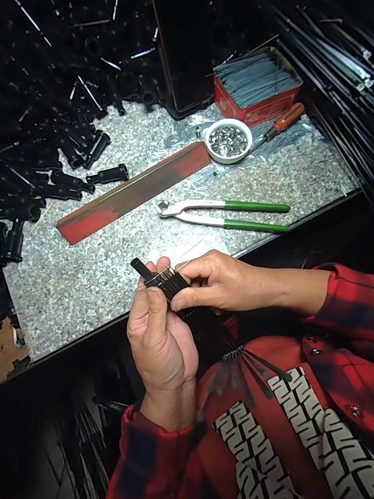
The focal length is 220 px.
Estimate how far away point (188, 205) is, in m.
0.336
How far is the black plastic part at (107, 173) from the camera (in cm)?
36.3
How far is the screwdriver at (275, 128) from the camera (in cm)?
37.4
